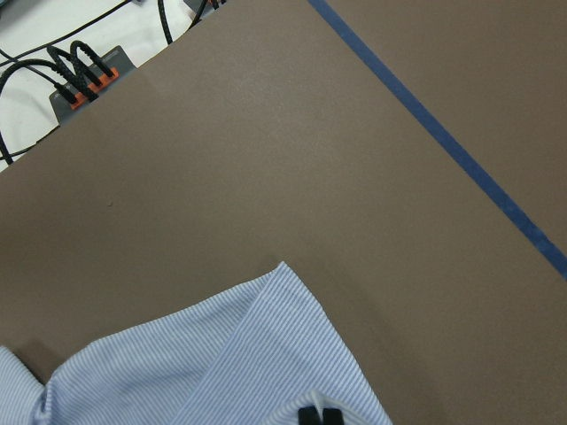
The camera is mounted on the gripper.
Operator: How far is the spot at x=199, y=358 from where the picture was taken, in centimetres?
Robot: 26 cm
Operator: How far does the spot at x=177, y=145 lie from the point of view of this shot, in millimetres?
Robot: 306 mm
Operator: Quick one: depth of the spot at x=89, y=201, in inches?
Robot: 12 in
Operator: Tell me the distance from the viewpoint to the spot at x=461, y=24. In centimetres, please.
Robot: 30 cm
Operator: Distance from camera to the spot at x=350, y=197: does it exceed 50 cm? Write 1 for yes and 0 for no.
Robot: 0
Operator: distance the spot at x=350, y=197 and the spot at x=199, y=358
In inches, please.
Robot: 6 in
